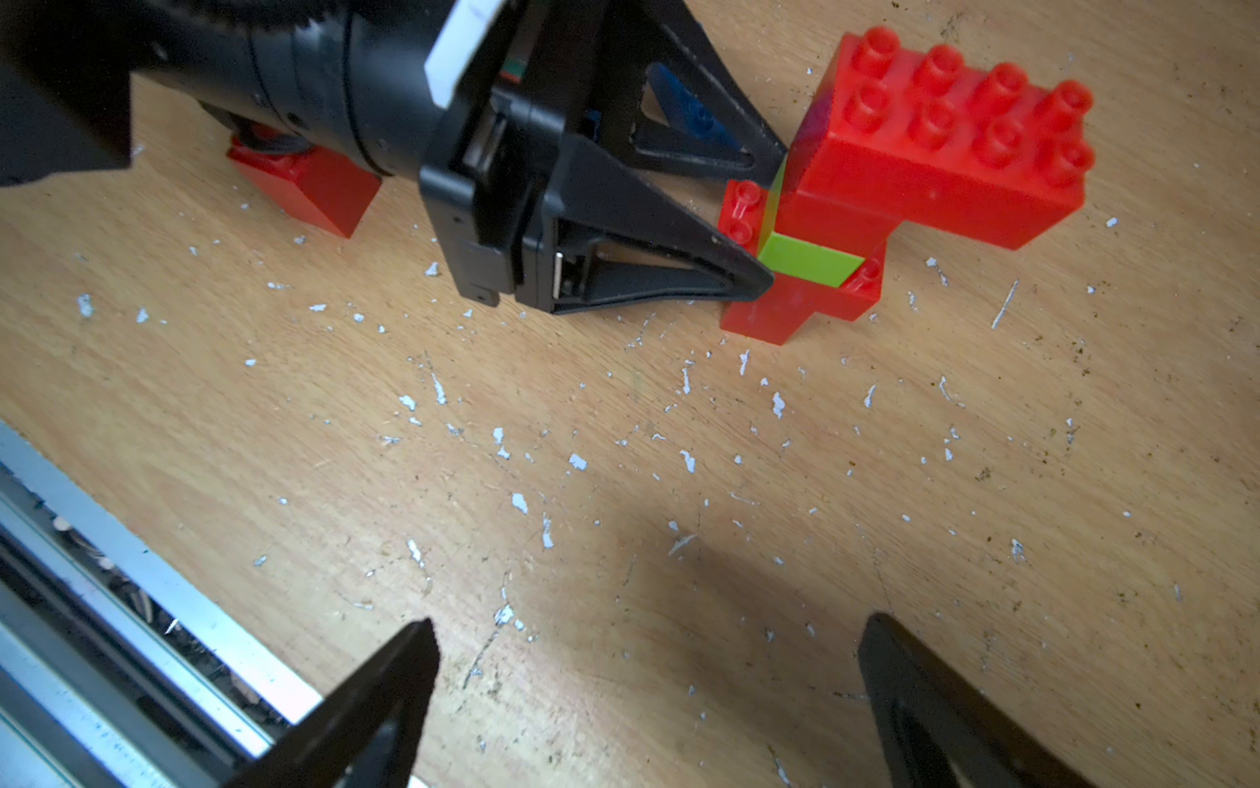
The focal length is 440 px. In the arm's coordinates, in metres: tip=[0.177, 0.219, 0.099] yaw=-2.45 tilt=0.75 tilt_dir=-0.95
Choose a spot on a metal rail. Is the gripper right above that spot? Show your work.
Metal rail: pixel (136, 614)
Spot straight below the gripper: (626, 586)
Offset right in the image ≈ -0.211 m
Offset up in the image ≈ -0.013 m
Image right, in the arm's axes = (cos(yaw), sin(yaw)) = (cos(-2.45), sin(-2.45)) = (-0.770, -0.638)
Image up, in the arm's axes = (-sin(yaw), cos(yaw)) = (0.638, -0.770)
Move = offset right * image right + offset up * image up = -0.211 * (-0.770, -0.638) + (-0.013) * (0.638, -0.770) = (0.154, 0.145) m
Goal = tip + move = (0.177, 0.219) + (0.154, 0.145) = (0.331, 0.364) m
Length of the move = sqrt(0.154^2 + 0.145^2) = 0.212 m
Lined up (within 0.02 m)? 0.212 >= 0.02, so no
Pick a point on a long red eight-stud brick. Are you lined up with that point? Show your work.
Long red eight-stud brick: pixel (955, 136)
Spot straight below the gripper: (626, 586)
Offset right in the image ≈ 0.075 m
Offset up in the image ≈ 0.108 m
Image right, in the arm's axes = (cos(yaw), sin(yaw)) = (cos(-2.45), sin(-2.45)) = (-0.770, -0.638)
Image up, in the arm's axes = (-sin(yaw), cos(yaw)) = (0.638, -0.770)
Move = offset right * image right + offset up * image up = 0.075 * (-0.770, -0.638) + 0.108 * (0.638, -0.770) = (0.011, -0.131) m
Goal = tip + move = (0.177, 0.219) + (0.011, -0.131) = (0.188, 0.088) m
Length of the move = sqrt(0.011^2 + (-0.131)^2) = 0.131 m
Lined up (within 0.02 m)? 0.131 >= 0.02, so no
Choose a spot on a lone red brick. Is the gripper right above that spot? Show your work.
Lone red brick: pixel (307, 188)
Spot straight below the gripper: (626, 586)
Offset right in the image ≈ -0.138 m
Offset up in the image ≈ 0.149 m
Image right, in the arm's axes = (cos(yaw), sin(yaw)) = (cos(-2.45), sin(-2.45)) = (-0.770, -0.638)
Image up, in the arm's axes = (-sin(yaw), cos(yaw)) = (0.638, -0.770)
Move = offset right * image right + offset up * image up = -0.138 * (-0.770, -0.638) + 0.149 * (0.638, -0.770) = (0.201, -0.027) m
Goal = tip + move = (0.177, 0.219) + (0.201, -0.027) = (0.378, 0.192) m
Length of the move = sqrt(0.201^2 + (-0.027)^2) = 0.203 m
Lined up (within 0.02 m)? 0.203 >= 0.02, so no
